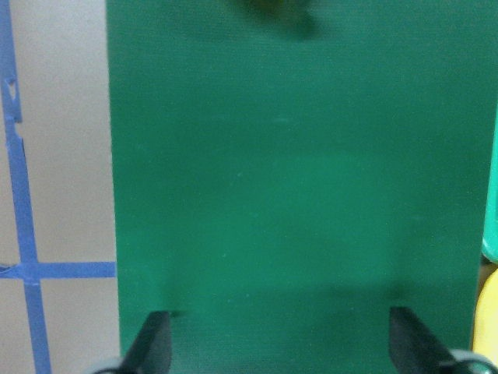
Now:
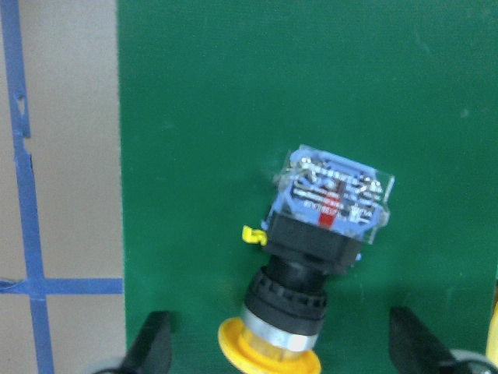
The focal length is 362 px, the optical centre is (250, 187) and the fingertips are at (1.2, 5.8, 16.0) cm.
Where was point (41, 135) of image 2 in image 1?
[33, 120]
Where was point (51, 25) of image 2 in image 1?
[41, 8]
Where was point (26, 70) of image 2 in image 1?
[17, 54]
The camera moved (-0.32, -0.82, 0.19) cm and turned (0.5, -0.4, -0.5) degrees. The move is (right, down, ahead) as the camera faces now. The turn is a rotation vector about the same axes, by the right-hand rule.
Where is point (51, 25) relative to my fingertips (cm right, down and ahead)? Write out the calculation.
In image 1: (41, 8)
Lens distortion: small
With the camera's turn undone = (41, 8) rotated by (-0.5, 0.4, 0.5) degrees = (47, 11)
Parallax in y = 11 - 25 = -14 px
Pixels from centre = 11 - 187 = -176 px
Depth = (focal length × move down - pixels from centre × move ahead) / parallax = (362 × (-0.82) - (-176) × 0.19) / (-14) = (-296.84 - (-33.44)) / (-14) = -263.4 / (-14) = 18.8 cm
Right of the camera = (x - centre x) × depth / focal length = (51 - 250) × 18.8 / 362 = -10.3 cm
Down from the camera = (y - centre y) × depth / focal length = (25 - 187) × 18.8 / 362 = -8.4 cm
Offset = (right, down, depth) - fingertips = (-10.3, -8.4, 18.8) - (1.2, 5.8, 16.0) = (-11.5, -14.2, 2.8) cm
Between the fingers? no
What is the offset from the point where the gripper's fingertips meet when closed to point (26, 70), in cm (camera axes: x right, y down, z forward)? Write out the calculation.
In image 1: (17, 54)
Lens distortion: small
With the camera's turn undone = (17, 54) rotated by (-0.5, 0.4, 0.5) degrees = (22, 56)
Parallax in y = 56 - 70 = -14 px
Pixels from centre = 56 - 187 = -131 px
Depth = (focal length × move down - pixels from centre × move ahead) / parallax = (362 × (-0.82) - (-131) × 0.19) / (-14) = (-296.84 - (-24.89)) / (-14) = -271.95 / (-14) = 19.4 cm
Right of the camera = (x - centre x) × depth / focal length = (26 - 250) × 19.4 / 362 = -12.0 cm
Down from the camera = (y - centre y) × depth / focal length = (70 - 187) × 19.4 / 362 = -6.3 cm
Offset = (right, down, depth) - fingertips = (-12.0, -6.3, 19.4) - (1.2, 5.8, 16.0) = (-13.2, -12.1, 3.4) cm
Between the fingers? no
